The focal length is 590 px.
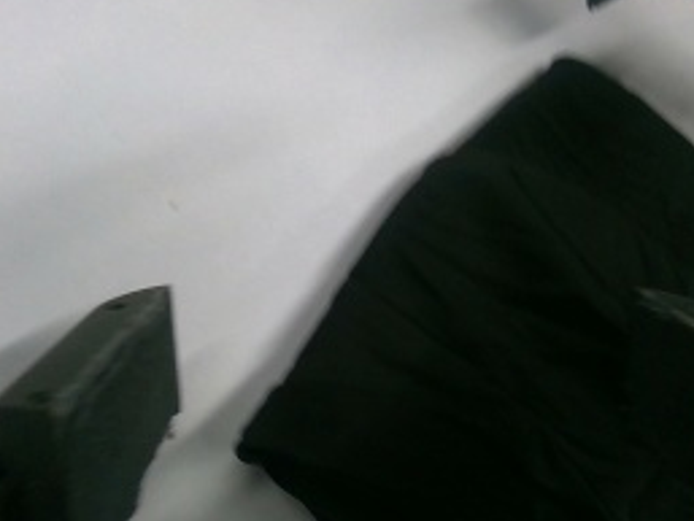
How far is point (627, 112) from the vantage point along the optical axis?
217 mm

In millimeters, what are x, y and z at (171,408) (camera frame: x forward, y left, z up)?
(101, 31, -26)

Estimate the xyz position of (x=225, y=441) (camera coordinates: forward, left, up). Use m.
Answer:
(0.109, 0.023, -0.034)

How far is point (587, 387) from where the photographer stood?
5.66 inches

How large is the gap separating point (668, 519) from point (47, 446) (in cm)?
12.7

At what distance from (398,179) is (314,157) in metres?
0.025

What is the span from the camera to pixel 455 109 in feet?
0.636

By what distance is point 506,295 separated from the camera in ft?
0.494

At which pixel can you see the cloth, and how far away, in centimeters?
(563, 230), 17.0 centimeters

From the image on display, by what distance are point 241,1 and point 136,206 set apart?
8.4 centimetres

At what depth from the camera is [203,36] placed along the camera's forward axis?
16.3 cm

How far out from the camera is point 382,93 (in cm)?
18.3

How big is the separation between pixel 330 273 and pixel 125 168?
0.052m

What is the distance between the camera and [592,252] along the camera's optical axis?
0.173 metres

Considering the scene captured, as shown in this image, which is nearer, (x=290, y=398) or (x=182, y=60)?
(x=290, y=398)

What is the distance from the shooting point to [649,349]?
3.51 inches

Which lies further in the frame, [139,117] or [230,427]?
[139,117]

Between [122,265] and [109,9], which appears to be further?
[109,9]
